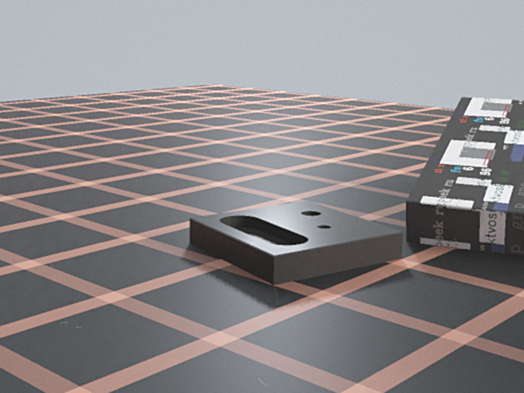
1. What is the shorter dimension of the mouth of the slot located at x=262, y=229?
1.9 cm
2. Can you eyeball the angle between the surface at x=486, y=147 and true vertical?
76°
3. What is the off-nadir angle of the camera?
77°
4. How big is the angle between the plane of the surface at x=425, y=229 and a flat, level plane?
76°
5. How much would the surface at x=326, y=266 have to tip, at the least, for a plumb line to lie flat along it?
0°
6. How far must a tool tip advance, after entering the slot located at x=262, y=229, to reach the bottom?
0.6 cm
